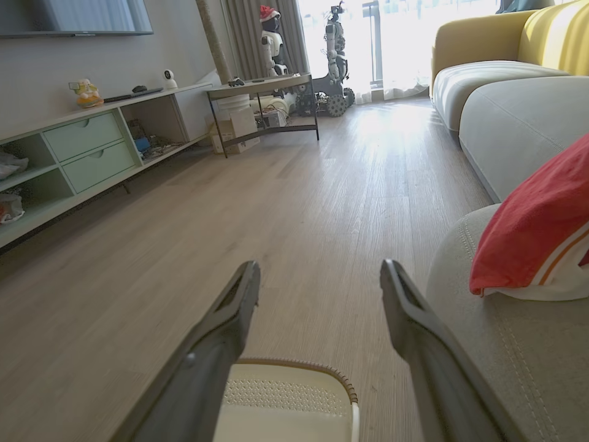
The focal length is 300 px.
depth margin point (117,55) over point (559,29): 2 ft.
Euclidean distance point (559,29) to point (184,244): 7 ft.
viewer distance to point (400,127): 7 ft.
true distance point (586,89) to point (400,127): 5 ft.
